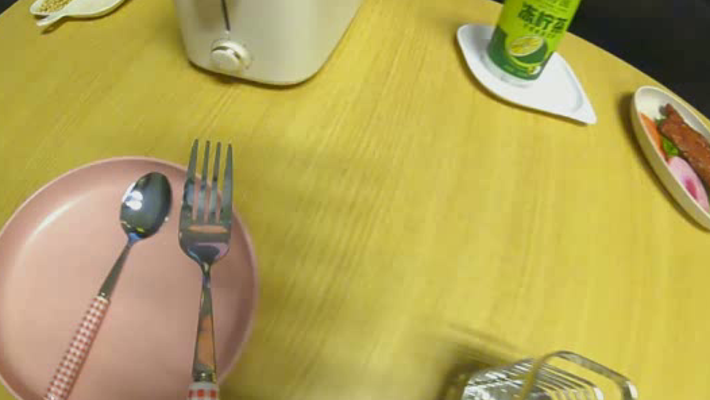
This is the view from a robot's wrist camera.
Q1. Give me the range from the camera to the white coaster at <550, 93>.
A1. Looks like 41.9 centimetres.

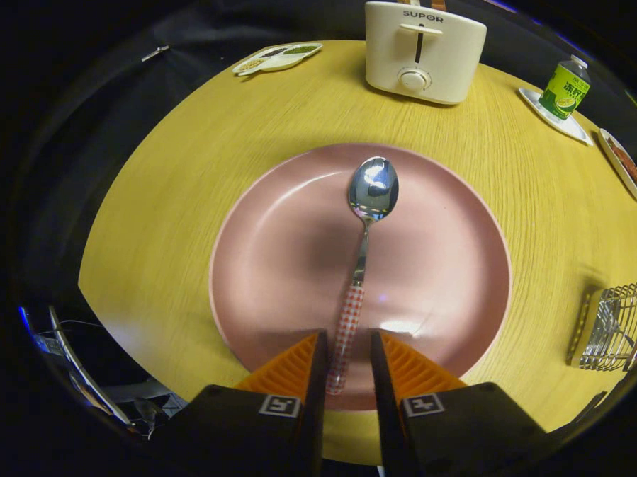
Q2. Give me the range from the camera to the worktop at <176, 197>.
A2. Looks like 22.3 centimetres.

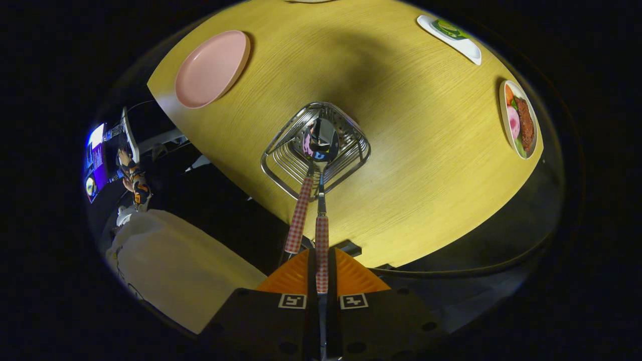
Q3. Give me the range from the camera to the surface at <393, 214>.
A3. Looks like 29.0 centimetres.

